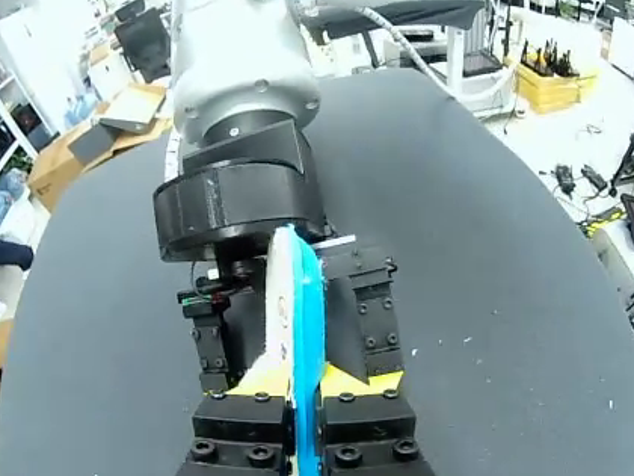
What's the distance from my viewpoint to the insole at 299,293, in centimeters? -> 9.9 centimeters
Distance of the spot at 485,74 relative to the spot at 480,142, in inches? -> 54.6 inches
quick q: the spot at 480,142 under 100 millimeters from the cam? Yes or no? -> no
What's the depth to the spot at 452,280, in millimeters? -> 223 millimeters
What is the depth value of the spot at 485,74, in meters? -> 1.293 meters
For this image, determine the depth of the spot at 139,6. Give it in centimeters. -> 204.2 centimeters
